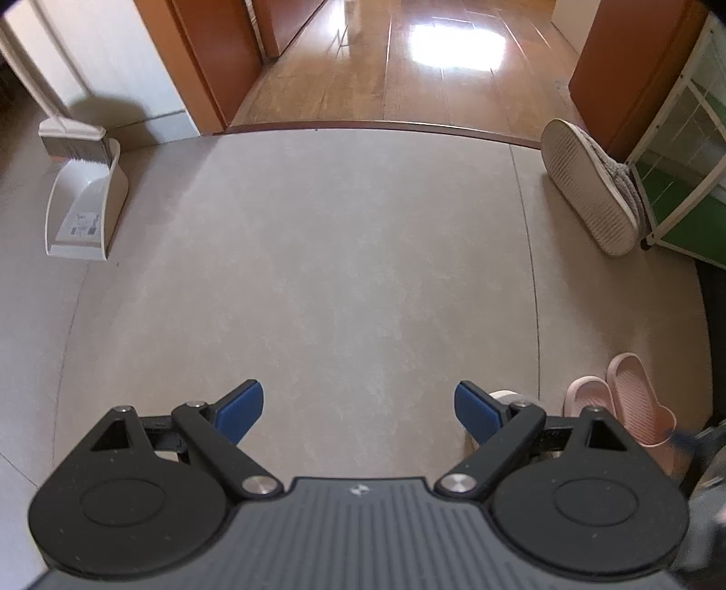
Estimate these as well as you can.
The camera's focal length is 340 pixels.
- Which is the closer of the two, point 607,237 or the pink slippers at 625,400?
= pink slippers at 625,400
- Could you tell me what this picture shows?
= A gripper with blue-tipped fingers is held over a pale tiled floor with slippers on the right, a white dustpan and brush on the left, and a doorway to a shiny wooden floor ahead.
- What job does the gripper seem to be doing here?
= Possibly tidying up slippers
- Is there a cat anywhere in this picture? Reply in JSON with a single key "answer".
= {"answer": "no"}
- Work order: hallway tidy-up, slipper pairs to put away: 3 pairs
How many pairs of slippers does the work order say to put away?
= 3 pairs
